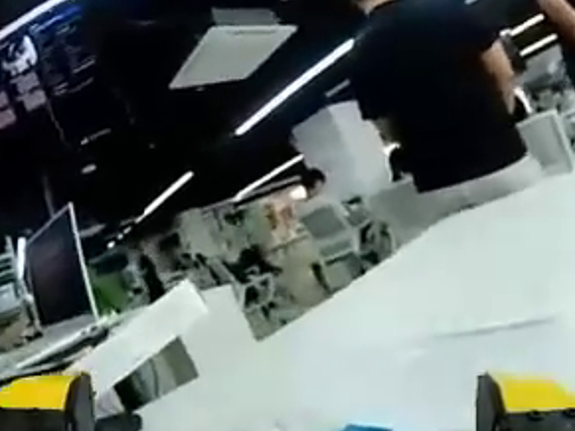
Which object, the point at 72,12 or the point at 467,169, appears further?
the point at 467,169

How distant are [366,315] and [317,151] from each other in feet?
14.261

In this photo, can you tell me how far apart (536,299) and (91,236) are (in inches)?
216.36

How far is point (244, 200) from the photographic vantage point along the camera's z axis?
498.7 cm

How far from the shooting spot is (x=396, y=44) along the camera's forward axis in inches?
47.92

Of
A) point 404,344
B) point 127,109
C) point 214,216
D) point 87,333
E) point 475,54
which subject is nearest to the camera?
point 404,344

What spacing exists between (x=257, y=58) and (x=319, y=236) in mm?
1842

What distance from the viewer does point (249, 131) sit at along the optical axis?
5.053 metres

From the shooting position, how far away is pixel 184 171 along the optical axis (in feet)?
16.690

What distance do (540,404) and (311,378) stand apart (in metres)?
0.433

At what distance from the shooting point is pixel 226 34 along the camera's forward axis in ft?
11.021

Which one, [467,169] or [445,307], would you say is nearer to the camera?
[445,307]

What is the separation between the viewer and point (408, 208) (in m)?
2.532

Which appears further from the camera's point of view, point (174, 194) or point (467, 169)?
point (174, 194)

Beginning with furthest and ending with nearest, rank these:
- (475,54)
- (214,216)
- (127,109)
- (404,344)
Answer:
(214,216) > (475,54) > (127,109) > (404,344)

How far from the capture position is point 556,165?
1981 mm

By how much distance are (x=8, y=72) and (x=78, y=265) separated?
18.41 inches

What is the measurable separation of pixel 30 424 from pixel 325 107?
16.480ft

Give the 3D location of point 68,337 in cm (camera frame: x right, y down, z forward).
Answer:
(-41.9, 23.9, 70.2)

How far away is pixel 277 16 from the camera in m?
3.656

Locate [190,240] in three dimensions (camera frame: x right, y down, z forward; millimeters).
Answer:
(-1179, 308, 5027)

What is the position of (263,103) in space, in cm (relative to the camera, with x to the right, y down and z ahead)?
(-28.4, -135.4, 495.2)

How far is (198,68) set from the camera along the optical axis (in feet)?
12.093
